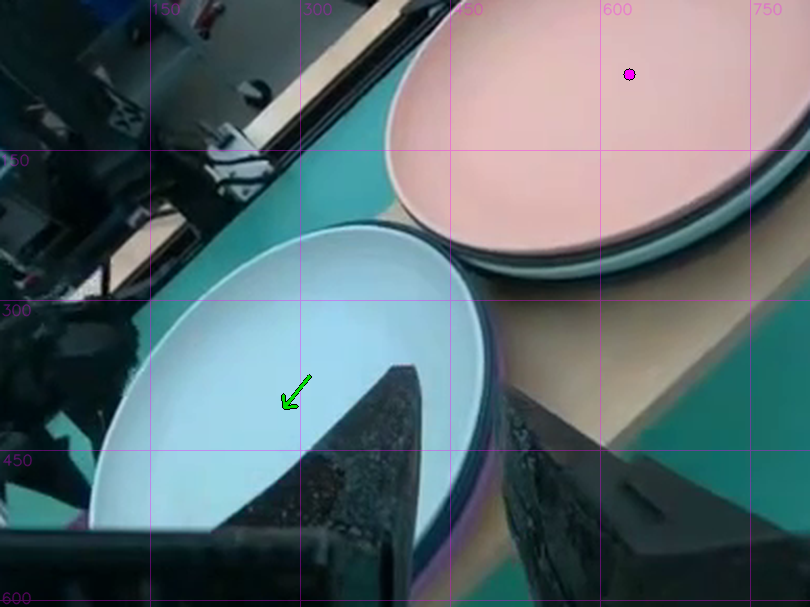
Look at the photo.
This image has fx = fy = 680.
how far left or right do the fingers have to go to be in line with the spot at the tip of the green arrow Should be 5 cm to the left.
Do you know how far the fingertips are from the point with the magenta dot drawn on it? It measures 23 cm.
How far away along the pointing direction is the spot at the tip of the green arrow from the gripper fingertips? 17 cm more.
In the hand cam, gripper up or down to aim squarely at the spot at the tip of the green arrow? Down, as the camera sees it.
